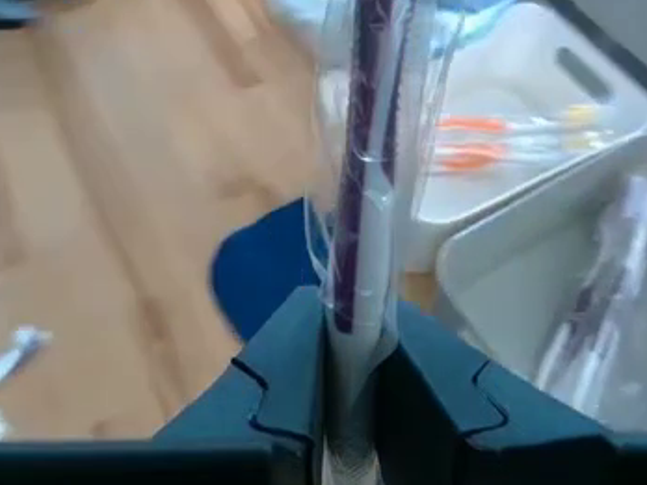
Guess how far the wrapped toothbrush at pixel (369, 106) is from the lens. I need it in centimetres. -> 8.6 centimetres
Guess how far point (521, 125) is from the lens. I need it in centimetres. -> 43.7 centimetres
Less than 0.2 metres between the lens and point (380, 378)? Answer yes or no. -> yes
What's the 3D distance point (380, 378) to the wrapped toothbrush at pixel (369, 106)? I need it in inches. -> 1.5 inches
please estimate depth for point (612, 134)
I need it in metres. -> 0.415 metres
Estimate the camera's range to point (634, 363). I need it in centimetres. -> 39.3 centimetres
